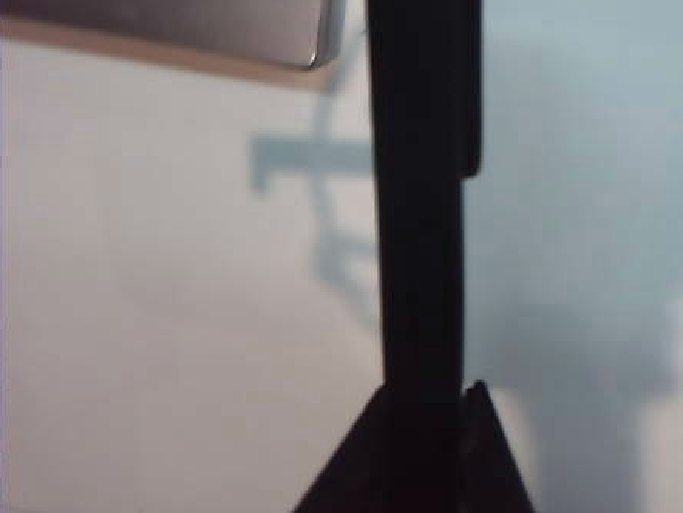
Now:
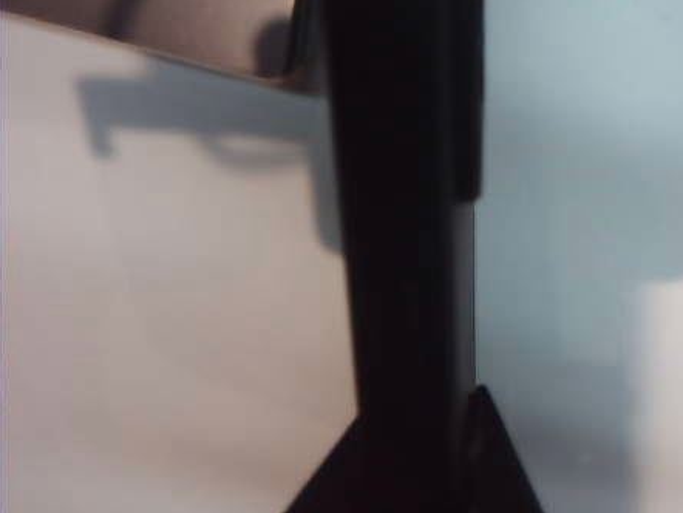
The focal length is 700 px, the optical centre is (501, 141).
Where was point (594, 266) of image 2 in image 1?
[528, 204]
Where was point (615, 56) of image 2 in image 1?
[522, 50]
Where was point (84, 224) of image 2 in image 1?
[176, 208]
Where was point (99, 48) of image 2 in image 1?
[197, 78]
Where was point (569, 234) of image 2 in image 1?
[508, 180]
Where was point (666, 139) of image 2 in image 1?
[563, 104]
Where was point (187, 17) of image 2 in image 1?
[256, 35]
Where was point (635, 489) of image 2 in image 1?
[585, 400]
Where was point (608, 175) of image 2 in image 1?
[528, 133]
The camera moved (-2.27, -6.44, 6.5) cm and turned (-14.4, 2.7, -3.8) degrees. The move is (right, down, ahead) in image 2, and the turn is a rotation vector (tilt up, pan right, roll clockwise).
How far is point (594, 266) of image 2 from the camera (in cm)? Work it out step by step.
In image 1: (528, 204)
Lens distortion: small
Without the rotation = (528, 204) rotated by (14.4, -2.7, 3.8) degrees = (497, 28)
Disparity in y = 28 - 266 = -238 px
Pixels from centre = 28 - 141 = -113 px
Depth = (focal length * move down - pixels from centre * move ahead) / disparity = (700 * (-6.44) - (-113) * 6.5) / (-238) = (-4508 - (-734.5)) / (-238) = -3773.5 / (-238) = 15.9 cm
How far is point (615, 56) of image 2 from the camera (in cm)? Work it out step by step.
In image 1: (522, 50)
Lens distortion: small
Without the rotation = (522, 50) rotated by (14.4, -2.7, 3.8) degrees = (502, -138)
Disparity in y = -138 - 56 = -194 px
Pixels from centre = -138 - 141 = -279 px
Depth = (focal length * move down - pixels from centre * move ahead) / disparity = (700 * (-6.44) - (-279) * 6.5) / (-194) = (-4508 - (-1813.5)) / (-194) = -2694.5 / (-194) = 13.9 cm
